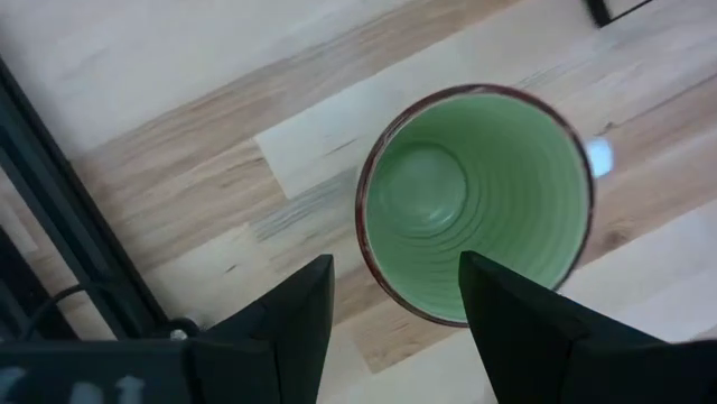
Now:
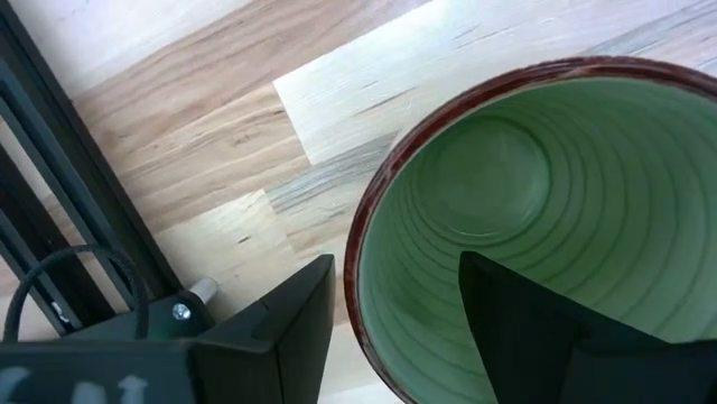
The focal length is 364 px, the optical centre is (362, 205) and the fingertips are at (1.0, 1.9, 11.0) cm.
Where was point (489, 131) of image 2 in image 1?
[422, 153]
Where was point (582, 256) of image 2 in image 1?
[489, 233]
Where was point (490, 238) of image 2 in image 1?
[433, 230]
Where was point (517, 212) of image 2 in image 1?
[448, 209]
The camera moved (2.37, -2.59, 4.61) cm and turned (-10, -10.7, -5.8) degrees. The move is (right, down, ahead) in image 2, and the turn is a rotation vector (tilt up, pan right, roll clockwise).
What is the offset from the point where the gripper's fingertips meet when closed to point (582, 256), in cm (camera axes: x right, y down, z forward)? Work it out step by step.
Same point in image 1: (489, 233)
Lens distortion: small
Without the rotation = (489, 233) rotated by (10, 10.7, 5.8) degrees = (571, 186)
Shift in y = 186 - 256 = -70 px
Pixels from centre = 186 - 205 = -19 px
Depth = (focal length * move down - pixels from centre * move ahead) / shift = (364 * (-2.59) - (-19) * 4.61) / (-70) = (-942.76 - (-87.59)) / (-70) = -855.17 / (-70) = 12.2 cm
Right of the camera = (x - centre x) * depth / focal length = (582 - 362) * 12.2 / 364 = 7.4 cm
Down from the camera = (y - centre y) * depth / focal length = (256 - 205) * 12.2 / 364 = 1.7 cm
From the fingertips = (right, down, depth) - fingertips = (7.4, 1.7, 12.2) - (1.0, 1.9, 11.0) = (6.4, -0.2, 1.2) cm
Between the fingers? no
